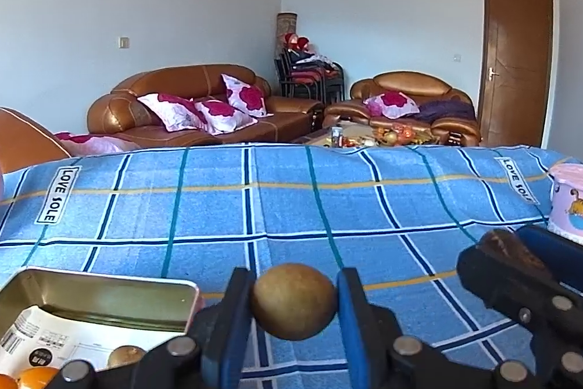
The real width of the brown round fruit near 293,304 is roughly 26 mm.
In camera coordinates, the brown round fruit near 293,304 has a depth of 105 mm.
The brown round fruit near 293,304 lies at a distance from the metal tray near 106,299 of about 177 mm.
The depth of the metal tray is 216 mm.
